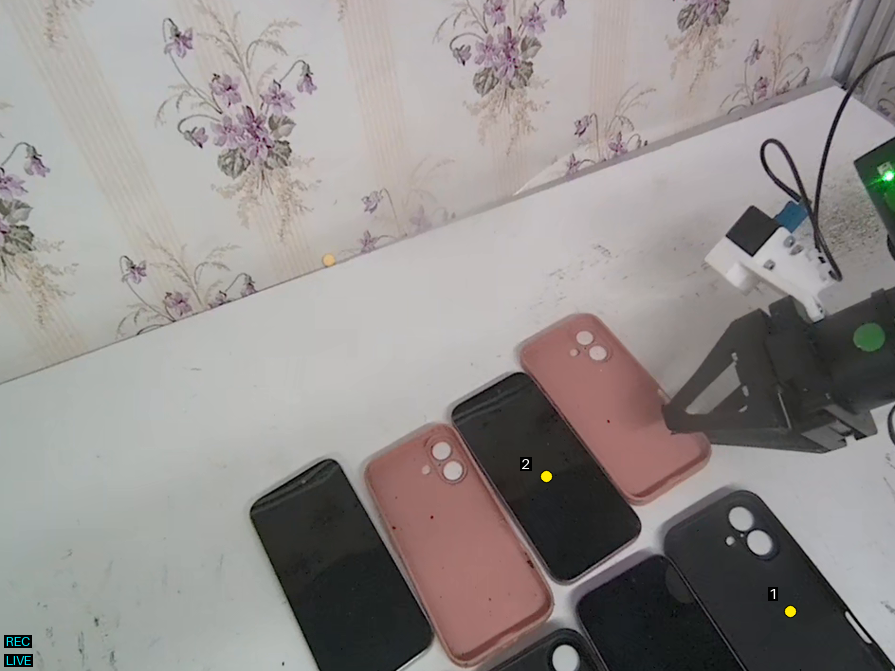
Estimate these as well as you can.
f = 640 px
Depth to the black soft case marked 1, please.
about 39.1 cm
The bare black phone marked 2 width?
about 7.1 cm
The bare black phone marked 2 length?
about 14.4 cm
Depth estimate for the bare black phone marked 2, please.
about 45.2 cm
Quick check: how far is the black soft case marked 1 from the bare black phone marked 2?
about 16.8 cm
